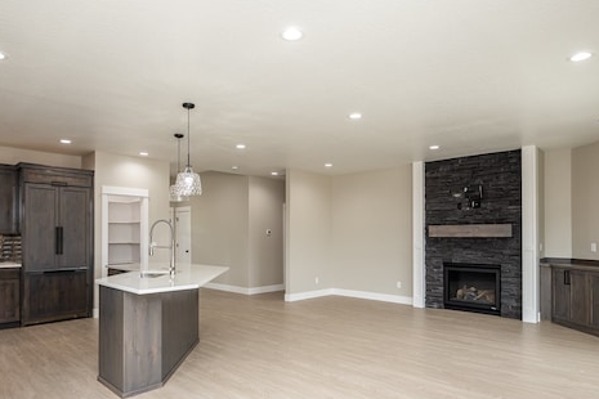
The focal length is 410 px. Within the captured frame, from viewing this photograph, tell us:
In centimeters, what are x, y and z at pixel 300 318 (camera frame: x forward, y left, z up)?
(638, -1, -188)

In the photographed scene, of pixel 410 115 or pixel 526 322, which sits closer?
pixel 410 115

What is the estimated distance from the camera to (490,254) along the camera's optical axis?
6.86 meters

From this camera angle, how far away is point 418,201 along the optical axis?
7.62 metres

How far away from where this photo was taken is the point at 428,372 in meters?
3.94

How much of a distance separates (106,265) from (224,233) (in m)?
3.16

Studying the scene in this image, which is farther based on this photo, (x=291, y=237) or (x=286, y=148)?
(x=291, y=237)

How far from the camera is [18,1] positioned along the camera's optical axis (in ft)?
7.75

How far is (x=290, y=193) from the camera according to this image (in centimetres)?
816

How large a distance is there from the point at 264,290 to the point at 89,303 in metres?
3.87

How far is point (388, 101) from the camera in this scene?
420 cm

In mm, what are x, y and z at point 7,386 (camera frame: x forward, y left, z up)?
(3366, 2533, -1623)

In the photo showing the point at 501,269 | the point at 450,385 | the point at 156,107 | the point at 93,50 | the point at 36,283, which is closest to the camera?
the point at 93,50

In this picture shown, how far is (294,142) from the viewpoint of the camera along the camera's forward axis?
19.5 ft

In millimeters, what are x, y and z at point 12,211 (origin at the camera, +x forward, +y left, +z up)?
(5774, 4152, -182)

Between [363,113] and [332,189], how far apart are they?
451 centimetres

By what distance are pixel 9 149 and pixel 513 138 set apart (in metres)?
7.35

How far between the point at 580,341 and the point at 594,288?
754mm

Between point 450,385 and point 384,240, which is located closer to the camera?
point 450,385

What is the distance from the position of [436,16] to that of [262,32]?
1086 mm

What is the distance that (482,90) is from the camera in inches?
155

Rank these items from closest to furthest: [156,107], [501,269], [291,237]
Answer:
[156,107], [501,269], [291,237]

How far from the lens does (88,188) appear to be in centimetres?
626
